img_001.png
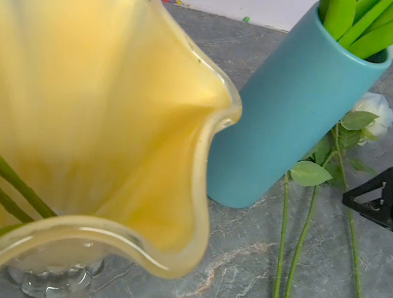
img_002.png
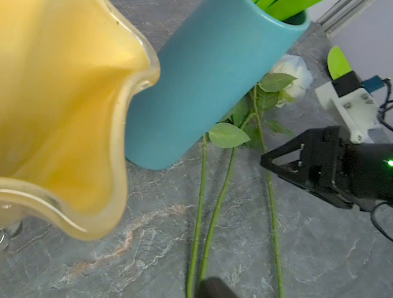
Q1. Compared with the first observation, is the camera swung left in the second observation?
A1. no

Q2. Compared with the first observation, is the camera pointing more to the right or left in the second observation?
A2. right

